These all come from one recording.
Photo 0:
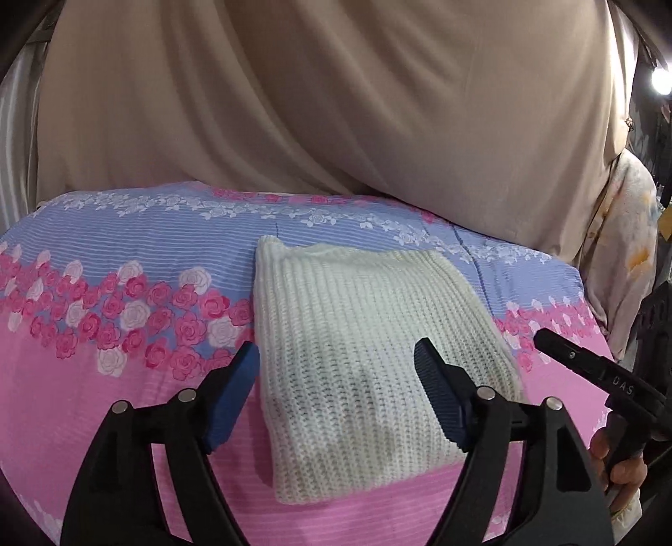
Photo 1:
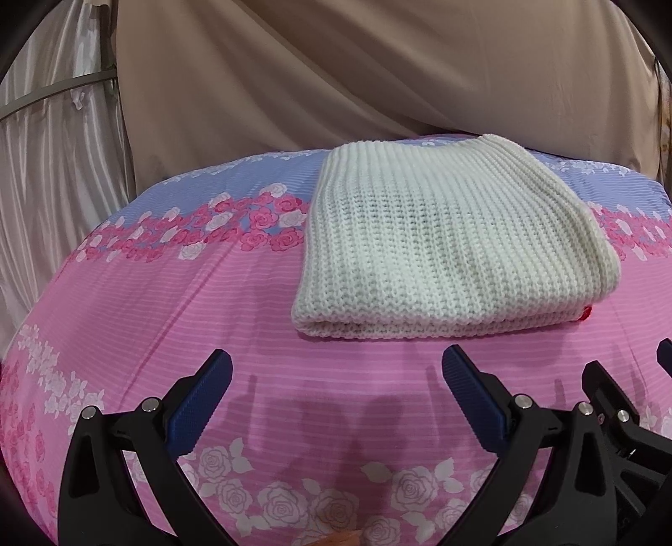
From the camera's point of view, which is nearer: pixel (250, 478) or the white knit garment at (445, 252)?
Pixel (250, 478)
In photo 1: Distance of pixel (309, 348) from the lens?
Approximately 0.154 meters
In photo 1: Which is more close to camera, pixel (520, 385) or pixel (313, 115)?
Pixel (520, 385)
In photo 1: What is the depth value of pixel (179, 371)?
Approximately 0.150 meters
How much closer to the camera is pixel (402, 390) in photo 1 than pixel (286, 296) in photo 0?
0.061 meters
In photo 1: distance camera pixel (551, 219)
Approximately 0.126 meters
